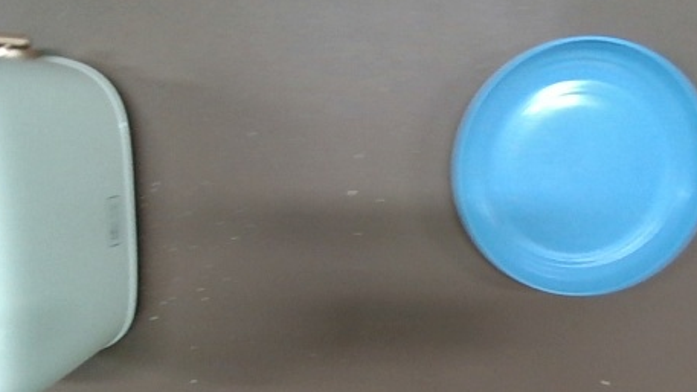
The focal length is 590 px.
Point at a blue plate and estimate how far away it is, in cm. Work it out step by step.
Location: (584, 162)
Endpoints: (584, 37), (584, 295)
Size in the image = 295 - 37 = 258 px
Actual size ≈ 19.9 cm
Depth = focal length · actual size / size in the image = 590 · 19.9 / 258 = 45.5 cm
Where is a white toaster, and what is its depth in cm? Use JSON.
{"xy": [32, 156], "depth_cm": 34.2}
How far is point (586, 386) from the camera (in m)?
0.507
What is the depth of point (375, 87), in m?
0.460
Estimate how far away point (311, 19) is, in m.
0.451
